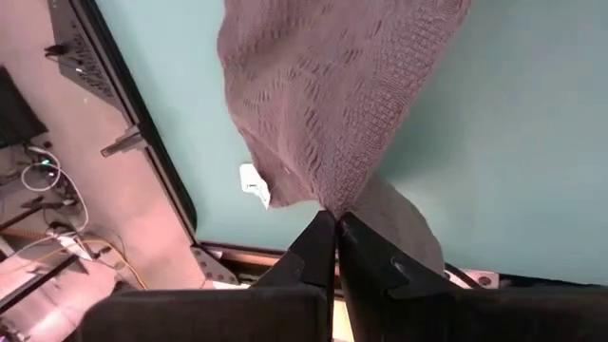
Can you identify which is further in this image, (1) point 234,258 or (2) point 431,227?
(1) point 234,258

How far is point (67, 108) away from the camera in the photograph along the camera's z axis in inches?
73.52

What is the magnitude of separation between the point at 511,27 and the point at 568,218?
5.56 inches

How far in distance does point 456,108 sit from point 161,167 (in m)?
0.317

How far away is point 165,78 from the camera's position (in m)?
0.307

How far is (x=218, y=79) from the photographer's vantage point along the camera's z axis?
0.279 metres

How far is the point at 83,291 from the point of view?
3.052 meters

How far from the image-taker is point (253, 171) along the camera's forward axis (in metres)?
0.317

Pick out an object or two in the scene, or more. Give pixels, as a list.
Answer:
- towel (332,95)

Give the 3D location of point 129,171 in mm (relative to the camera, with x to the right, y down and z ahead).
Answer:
(-1127, -15, 1948)

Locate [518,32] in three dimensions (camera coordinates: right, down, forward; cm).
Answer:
(12.3, -8.2, 17.7)

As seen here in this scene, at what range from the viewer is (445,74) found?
0.669 ft

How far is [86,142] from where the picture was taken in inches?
77.86

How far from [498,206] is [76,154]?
256.0cm

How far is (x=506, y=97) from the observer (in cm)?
19.6

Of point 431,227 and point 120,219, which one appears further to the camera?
point 120,219

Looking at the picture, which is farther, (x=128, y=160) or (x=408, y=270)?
(x=128, y=160)

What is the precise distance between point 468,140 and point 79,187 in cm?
280.7
